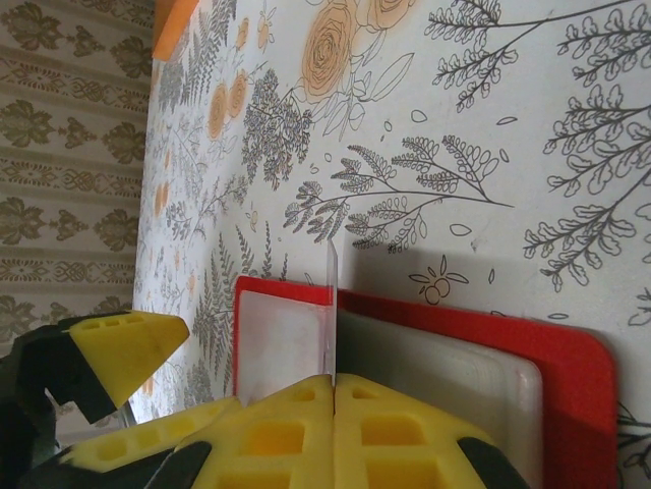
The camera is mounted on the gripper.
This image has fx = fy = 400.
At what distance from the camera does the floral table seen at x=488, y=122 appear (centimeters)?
9.5
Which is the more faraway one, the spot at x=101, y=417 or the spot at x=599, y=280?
spot at x=101, y=417
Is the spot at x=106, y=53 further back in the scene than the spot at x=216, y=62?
Yes.
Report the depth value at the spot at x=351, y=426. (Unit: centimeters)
6.8
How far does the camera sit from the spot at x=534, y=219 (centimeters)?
8.3
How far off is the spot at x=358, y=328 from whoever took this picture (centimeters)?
12.0
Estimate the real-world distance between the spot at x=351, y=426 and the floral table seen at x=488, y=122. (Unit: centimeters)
7.4
